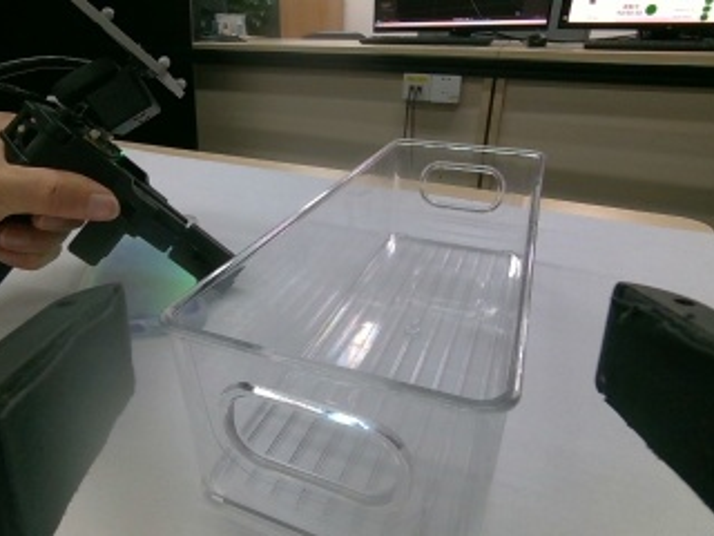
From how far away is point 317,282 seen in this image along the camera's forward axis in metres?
0.245

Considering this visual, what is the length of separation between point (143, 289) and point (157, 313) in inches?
1.25

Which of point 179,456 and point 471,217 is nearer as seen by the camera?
point 179,456

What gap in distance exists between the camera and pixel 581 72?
1.338m

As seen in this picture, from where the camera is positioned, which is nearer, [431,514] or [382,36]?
[431,514]

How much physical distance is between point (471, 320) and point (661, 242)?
197mm

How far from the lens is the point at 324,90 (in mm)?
1559

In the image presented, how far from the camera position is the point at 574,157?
4.725ft

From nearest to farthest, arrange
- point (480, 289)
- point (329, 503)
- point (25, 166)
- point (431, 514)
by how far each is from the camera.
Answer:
point (431, 514), point (329, 503), point (25, 166), point (480, 289)

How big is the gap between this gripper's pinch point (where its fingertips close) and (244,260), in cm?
7.2

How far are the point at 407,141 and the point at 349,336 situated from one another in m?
0.154

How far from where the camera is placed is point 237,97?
1.662m

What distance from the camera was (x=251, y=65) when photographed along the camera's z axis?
160.0cm

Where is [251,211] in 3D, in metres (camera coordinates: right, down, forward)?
(-0.092, -0.049, 0.416)

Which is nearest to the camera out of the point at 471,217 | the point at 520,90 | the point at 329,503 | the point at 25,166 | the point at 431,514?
the point at 431,514

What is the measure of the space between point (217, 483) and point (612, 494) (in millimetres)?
140

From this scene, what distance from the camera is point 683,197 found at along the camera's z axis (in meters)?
1.401

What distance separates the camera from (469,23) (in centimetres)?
167.5

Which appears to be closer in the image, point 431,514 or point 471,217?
point 431,514

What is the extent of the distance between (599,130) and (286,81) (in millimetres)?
951

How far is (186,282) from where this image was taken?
0.301 metres

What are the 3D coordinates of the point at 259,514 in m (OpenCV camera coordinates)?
(-0.033, 0.085, 0.164)

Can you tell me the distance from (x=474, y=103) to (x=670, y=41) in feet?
1.921

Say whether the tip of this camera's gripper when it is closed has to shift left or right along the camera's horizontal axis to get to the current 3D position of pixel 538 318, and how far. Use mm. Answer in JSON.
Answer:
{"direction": "right", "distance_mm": 101}

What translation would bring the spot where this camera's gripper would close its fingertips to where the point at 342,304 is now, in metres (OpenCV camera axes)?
(-0.009, 0.015, 0.169)

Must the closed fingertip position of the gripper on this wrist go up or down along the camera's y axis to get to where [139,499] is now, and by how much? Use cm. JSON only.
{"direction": "down", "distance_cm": 7.6}

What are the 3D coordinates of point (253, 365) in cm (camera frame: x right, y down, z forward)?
(-2.8, 2.6, 12.8)
